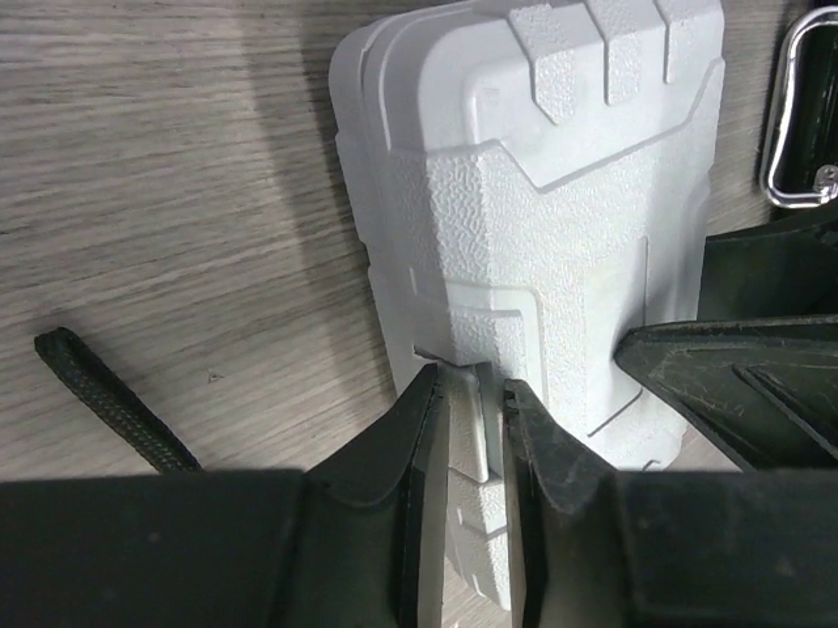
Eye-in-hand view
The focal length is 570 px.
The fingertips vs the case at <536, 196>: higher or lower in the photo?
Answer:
lower
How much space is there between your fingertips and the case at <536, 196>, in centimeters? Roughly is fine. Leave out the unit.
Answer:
5
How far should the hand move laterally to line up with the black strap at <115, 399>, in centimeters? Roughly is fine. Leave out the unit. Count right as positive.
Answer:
-8
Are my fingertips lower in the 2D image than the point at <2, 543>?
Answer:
no
